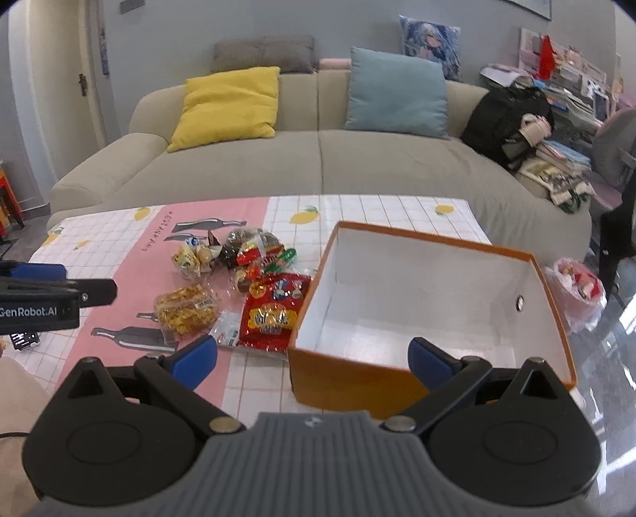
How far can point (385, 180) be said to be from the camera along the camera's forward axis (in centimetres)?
75.0

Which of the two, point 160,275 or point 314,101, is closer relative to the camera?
point 160,275

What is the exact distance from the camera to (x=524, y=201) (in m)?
0.734

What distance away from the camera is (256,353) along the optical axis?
0.366 metres

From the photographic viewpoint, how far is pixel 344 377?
0.248m

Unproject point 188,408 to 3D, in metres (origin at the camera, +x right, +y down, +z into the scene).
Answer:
(-0.030, 0.033, 0.060)

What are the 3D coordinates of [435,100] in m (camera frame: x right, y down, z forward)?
(0.503, -0.696, 1.022)

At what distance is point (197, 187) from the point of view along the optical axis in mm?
762

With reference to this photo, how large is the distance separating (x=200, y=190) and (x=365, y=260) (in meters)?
0.546

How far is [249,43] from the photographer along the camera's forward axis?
1086 millimetres

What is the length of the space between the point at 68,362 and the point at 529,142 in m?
1.409

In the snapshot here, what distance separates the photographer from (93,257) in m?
0.534

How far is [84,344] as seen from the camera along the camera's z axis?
1.181 feet

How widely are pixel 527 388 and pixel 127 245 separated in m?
0.695

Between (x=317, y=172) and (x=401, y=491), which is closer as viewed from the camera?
(x=401, y=491)

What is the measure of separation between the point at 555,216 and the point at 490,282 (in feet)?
2.126

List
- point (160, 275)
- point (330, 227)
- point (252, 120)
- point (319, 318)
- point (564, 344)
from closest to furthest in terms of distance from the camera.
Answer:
point (564, 344), point (319, 318), point (160, 275), point (330, 227), point (252, 120)

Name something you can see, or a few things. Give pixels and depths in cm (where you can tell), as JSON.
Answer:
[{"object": "plastic bag", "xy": [576, 294]}, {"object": "backpack", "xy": [505, 119], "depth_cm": 85.1}, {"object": "beige sofa", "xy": [318, 159], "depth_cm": 89.1}, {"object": "empty orange box", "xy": [350, 374], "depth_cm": 24.1}, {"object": "red bag", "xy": [274, 312], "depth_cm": 37.3}]
